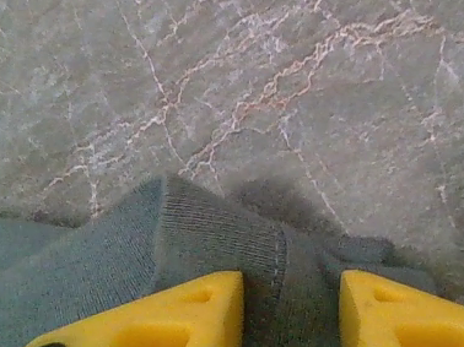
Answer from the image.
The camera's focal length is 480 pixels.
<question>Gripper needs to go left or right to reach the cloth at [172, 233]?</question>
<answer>My answer: left.</answer>
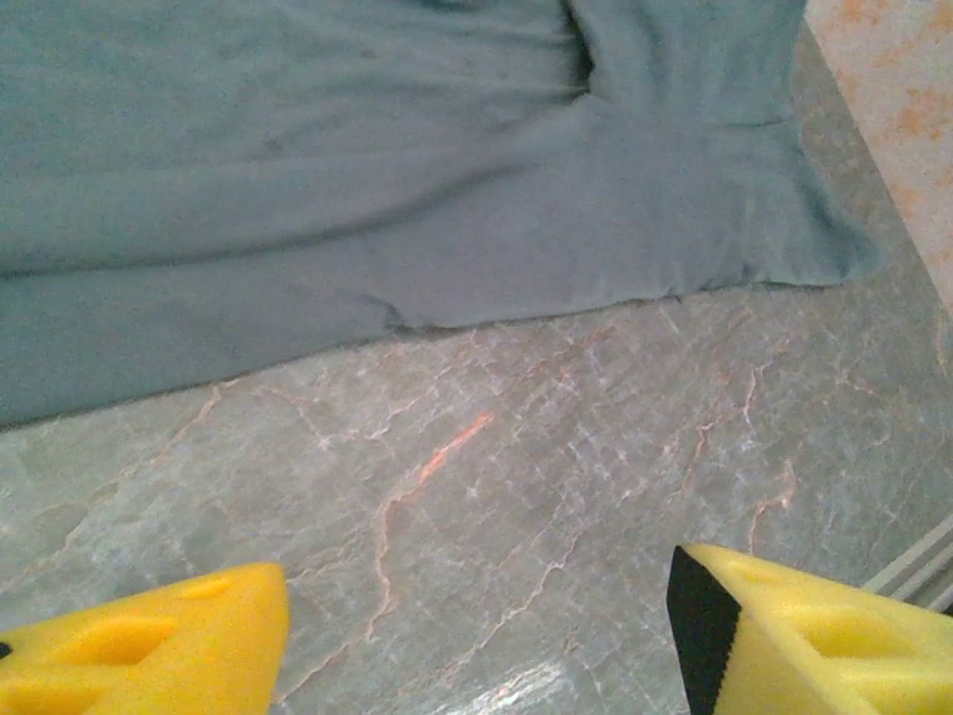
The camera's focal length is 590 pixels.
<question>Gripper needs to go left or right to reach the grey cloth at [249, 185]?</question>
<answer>My answer: left.</answer>
